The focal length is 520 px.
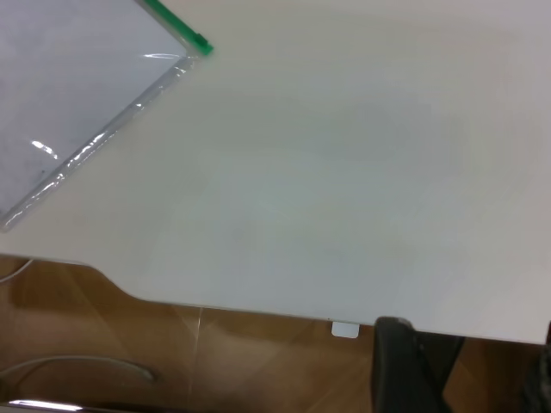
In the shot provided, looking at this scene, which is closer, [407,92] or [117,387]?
[407,92]

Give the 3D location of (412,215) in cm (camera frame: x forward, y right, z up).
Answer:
(44.2, 11.9, -0.4)

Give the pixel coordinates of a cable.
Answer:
[79,357]

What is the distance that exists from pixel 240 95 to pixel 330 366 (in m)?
0.93

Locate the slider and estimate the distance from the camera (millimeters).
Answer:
[200, 44], 471 millimeters

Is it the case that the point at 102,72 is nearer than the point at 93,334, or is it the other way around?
the point at 102,72

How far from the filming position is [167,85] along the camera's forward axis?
46.3 cm

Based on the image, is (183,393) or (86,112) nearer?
(86,112)

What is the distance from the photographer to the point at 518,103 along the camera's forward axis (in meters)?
0.46

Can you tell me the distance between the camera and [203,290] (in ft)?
1.40

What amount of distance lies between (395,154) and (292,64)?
121 mm

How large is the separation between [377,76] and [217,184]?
0.564 feet

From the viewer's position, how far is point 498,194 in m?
0.45

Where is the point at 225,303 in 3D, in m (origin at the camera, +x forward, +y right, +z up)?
(0.425, -0.036, -0.075)

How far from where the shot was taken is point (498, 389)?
1.21 meters

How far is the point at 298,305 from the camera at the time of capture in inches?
16.74

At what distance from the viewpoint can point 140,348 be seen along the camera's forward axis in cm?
124.3

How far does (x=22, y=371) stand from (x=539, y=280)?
3.872 feet

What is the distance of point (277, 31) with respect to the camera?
0.47m
